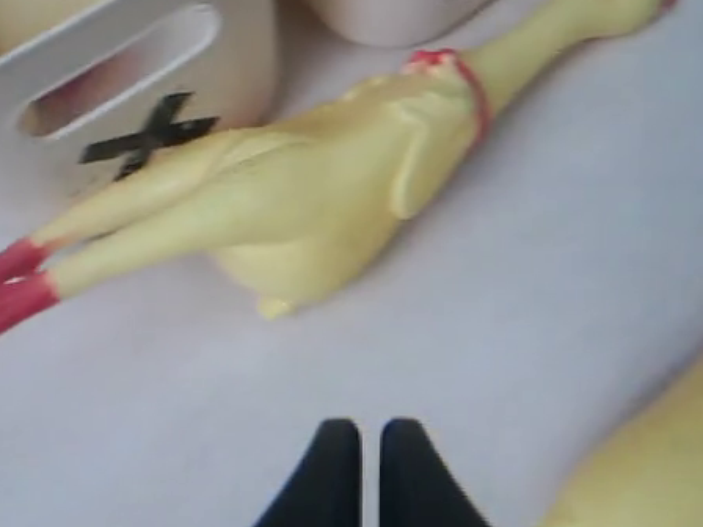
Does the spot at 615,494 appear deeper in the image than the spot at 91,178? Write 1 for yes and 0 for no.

0

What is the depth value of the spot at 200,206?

~27 cm.

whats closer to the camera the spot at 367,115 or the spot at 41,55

The spot at 41,55.

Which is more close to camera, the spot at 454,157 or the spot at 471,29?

The spot at 454,157.

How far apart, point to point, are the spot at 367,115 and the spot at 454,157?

~4 cm.

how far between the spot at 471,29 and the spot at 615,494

~25 cm.

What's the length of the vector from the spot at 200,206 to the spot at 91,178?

~7 cm.

